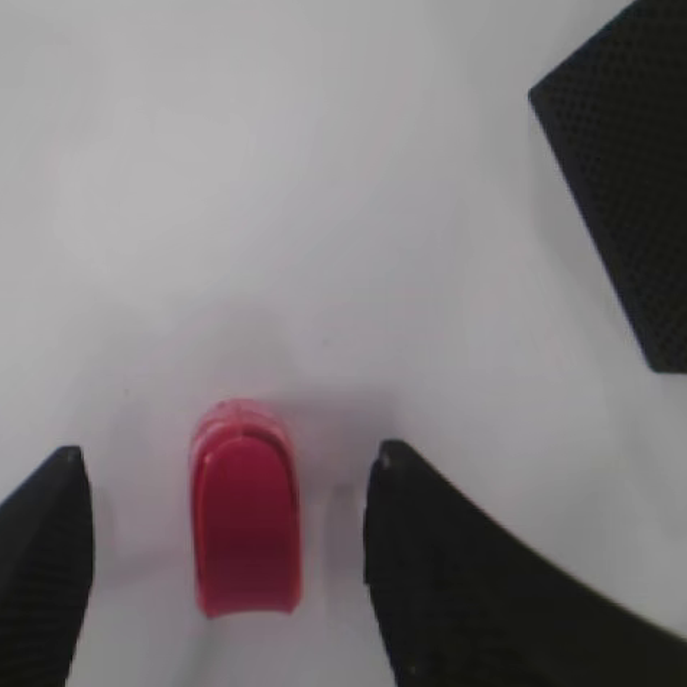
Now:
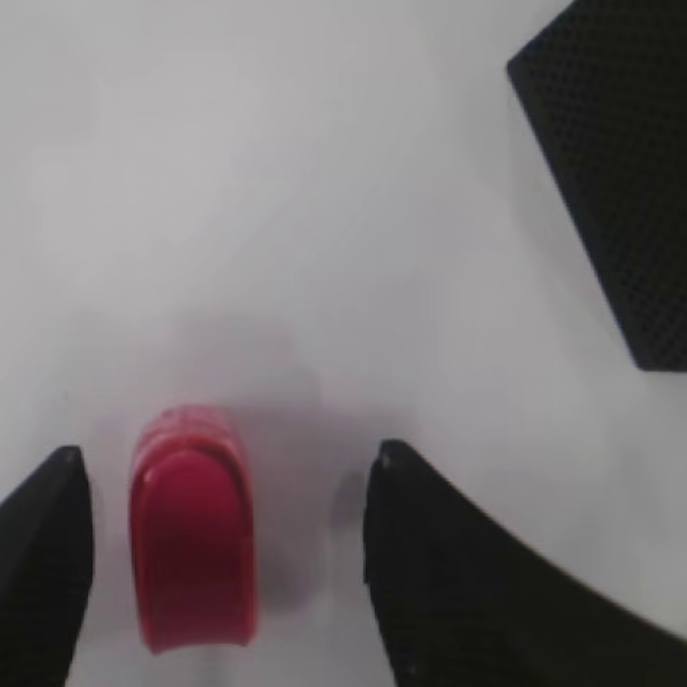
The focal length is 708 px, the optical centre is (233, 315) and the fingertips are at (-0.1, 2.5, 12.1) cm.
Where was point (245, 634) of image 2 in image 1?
[291, 602]
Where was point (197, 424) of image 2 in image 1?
[249, 414]
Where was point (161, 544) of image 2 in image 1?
[219, 518]
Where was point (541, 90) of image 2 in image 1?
[561, 116]
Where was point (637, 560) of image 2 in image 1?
[643, 549]
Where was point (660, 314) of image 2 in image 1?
[671, 321]
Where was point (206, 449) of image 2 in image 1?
[259, 436]
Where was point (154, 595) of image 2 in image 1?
[210, 565]
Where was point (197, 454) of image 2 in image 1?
[251, 440]
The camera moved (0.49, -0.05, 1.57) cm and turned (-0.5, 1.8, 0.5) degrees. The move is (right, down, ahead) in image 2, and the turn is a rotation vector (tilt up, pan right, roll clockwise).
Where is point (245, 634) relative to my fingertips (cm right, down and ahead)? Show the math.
In image 1: (291, 602)
Lens distortion: small
Without the rotation = (291, 602) rotated by (0.5, -1.8, -0.5) degrees = (271, 594)
Disparity in y = 594 - 634 = -40 px
Pixels from centre = 594 - 315 = 279 px
Depth = (focal length * move down - pixels from centre * move ahead) / disparity = (708 * (-0.05) - 279 * 1.57) / (-40) = (-35.4 - 438.03) / (-40) = -473.43 / (-40) = 11.8 cm
Right of the camera = (x - centre x) * depth / focal length = (245 - 233) * 11.8 / 708 = 0.2 cm
Down from the camera = (y - centre y) * depth / focal length = (634 - 315) * 11.8 / 708 = 5.3 cm
From the fingertips = (right, down, depth) - fingertips = (0.2, 5.3, 11.8) - (-0.1, 2.5, 12.1) = (0.3, 2.8, -0.3) cm
Between the fingers? no
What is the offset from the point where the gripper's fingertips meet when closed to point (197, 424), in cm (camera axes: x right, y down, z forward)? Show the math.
In image 1: (249, 414)
Lens distortion: small
Without the rotation = (249, 414) rotated by (0.5, -1.8, -0.5) degrees = (228, 408)
Disparity in x = 228 - 197 = 31 px
Pixels from centre = 228 - 233 = -5 px
Depth = (focal length * move right - pixels from centre * move ahead) / disparity = (708 * 0.49 - (-5) * 1.57) / 31 = (346.92 - (-7.85)) / 31 = 354.77 / 31 = 11.4 cm
Right of the camera = (x - centre x) * depth / focal length = (197 - 233) * 11.4 / 708 = -0.6 cm
Down from the camera = (y - centre y) * depth / focal length = (424 - 315) * 11.4 / 708 = 1.8 cm
From the fingertips = (right, down, depth) - fingertips = (-0.6, 1.8, 11.4) - (-0.1, 2.5, 12.1) = (-0.5, -0.7, -0.7) cm
Between the fingers? yes
